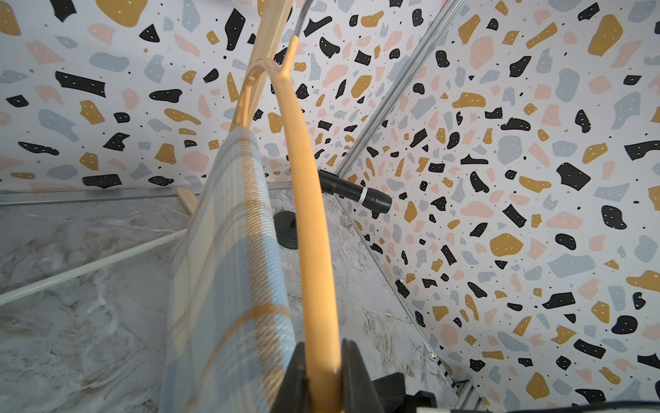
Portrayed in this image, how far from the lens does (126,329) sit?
355 mm

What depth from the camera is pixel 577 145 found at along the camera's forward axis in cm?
49.5

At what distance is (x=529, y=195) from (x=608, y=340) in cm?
30.5

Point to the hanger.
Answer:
(312, 235)

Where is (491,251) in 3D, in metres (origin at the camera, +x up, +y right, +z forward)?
(-0.108, 0.410, 0.610)

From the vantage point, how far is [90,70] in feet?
1.17

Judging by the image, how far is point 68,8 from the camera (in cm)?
30.7

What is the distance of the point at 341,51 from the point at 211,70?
11.01 inches

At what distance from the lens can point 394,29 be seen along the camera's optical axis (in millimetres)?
585

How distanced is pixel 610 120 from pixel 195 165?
84.7 cm

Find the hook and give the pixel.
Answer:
[303,13]

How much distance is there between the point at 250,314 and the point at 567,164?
0.67 metres

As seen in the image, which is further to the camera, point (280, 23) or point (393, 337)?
point (393, 337)

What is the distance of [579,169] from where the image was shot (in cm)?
49.5

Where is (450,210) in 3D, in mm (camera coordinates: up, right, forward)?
(-11, 334, 672)

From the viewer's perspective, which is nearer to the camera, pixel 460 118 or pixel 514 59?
pixel 514 59

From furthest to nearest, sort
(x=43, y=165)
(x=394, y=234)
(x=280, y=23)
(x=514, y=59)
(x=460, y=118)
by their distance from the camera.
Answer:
(x=394, y=234) → (x=460, y=118) → (x=514, y=59) → (x=43, y=165) → (x=280, y=23)

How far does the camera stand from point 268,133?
2.007 ft

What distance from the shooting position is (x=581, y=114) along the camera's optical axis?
1.598ft
